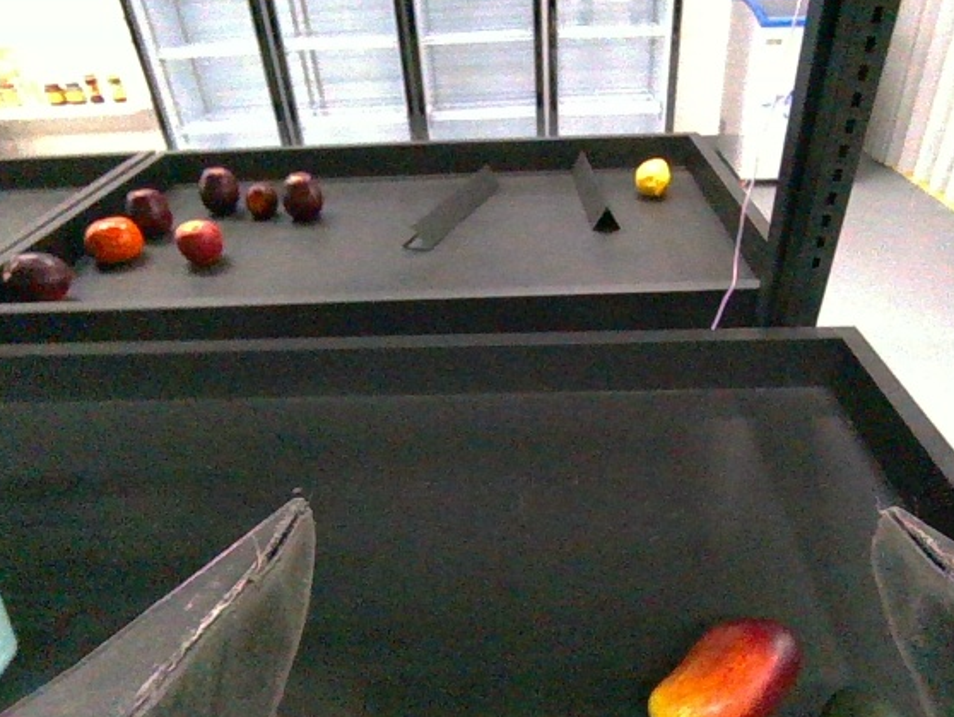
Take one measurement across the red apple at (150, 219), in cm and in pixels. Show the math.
Actual span ≈ 8.5 cm
Edge pixels: (140, 189), (157, 236)
Apparent span = √((157 - 140)² + (236 - 189)²) = 50 px
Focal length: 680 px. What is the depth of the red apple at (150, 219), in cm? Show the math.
Depth = focal length × actual span / apparent span = 680 × 8.5 / 50 = 115.6 cm
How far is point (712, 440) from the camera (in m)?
0.745
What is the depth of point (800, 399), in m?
0.808
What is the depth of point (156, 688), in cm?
6.4
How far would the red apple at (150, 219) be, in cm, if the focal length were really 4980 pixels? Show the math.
Depth = focal length × actual span / apparent span = 4980 × 8.5 / 50 = 846.6 cm
